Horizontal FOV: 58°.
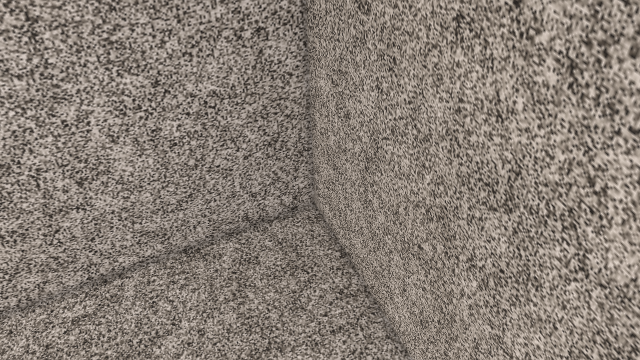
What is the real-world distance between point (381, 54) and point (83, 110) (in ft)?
2.77

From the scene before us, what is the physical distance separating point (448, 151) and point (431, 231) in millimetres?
269

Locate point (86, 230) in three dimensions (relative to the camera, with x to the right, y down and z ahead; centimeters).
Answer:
(-76.2, 16.5, 188.0)

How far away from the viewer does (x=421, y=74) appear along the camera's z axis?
118.8 cm

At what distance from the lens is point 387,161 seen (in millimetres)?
1494

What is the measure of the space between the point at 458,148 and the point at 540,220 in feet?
0.78

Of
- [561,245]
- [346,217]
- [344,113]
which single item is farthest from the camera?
[346,217]

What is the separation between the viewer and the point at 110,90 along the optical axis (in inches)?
62.48

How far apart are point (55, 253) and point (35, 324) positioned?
26.4 cm

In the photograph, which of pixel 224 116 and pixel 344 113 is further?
pixel 224 116

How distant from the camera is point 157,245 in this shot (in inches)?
81.40

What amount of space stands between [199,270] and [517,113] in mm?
1428

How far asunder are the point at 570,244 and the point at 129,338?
4.822 ft

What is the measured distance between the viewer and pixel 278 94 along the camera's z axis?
6.070 feet

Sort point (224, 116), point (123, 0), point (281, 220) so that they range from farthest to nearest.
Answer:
point (281, 220) > point (224, 116) > point (123, 0)

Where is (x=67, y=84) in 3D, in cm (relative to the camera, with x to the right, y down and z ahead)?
(-66.7, -25.2, 152.2)

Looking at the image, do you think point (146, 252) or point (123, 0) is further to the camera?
point (146, 252)

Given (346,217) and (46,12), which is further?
(346,217)

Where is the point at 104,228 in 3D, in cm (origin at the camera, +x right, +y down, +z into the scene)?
(-71.3, 16.1, 190.7)

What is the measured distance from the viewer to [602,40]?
2.417 feet

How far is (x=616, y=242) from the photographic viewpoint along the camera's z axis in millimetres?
829

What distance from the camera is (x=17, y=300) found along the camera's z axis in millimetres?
1952

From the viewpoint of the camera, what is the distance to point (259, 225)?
7.259 feet
